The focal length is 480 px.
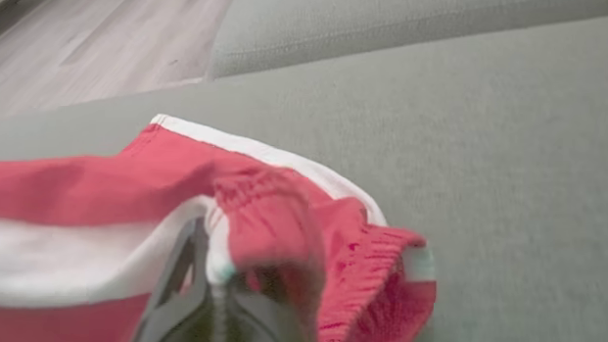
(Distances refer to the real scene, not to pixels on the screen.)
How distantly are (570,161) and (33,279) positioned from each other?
0.294m

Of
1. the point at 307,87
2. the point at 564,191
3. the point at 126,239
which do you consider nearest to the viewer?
the point at 126,239

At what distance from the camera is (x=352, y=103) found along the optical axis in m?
0.395

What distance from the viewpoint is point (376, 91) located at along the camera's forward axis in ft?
1.330

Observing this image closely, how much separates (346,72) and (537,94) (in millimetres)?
157

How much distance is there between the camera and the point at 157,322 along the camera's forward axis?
0.072m

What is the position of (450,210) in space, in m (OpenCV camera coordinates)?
(0.080, 0.022, 0.288)

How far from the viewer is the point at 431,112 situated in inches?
14.37

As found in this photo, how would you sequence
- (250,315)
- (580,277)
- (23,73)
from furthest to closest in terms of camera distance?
(23,73) → (580,277) → (250,315)

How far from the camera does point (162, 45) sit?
170.0cm

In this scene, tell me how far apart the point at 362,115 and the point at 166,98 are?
22.1 cm

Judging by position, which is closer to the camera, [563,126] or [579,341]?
[579,341]

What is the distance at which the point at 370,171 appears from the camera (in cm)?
32.4

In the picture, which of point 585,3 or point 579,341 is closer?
point 579,341

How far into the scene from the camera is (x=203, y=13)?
1848 mm

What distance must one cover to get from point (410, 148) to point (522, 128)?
0.068m

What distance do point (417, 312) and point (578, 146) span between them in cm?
17.1

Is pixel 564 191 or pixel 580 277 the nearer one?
pixel 580 277

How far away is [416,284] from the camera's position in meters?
0.212

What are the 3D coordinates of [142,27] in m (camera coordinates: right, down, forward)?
(-0.653, -0.583, 1.900)

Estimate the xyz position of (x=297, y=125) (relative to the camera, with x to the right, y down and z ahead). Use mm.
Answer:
(-6, -35, 384)

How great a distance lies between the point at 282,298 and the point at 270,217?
0.59 inches

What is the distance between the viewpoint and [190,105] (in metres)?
0.460
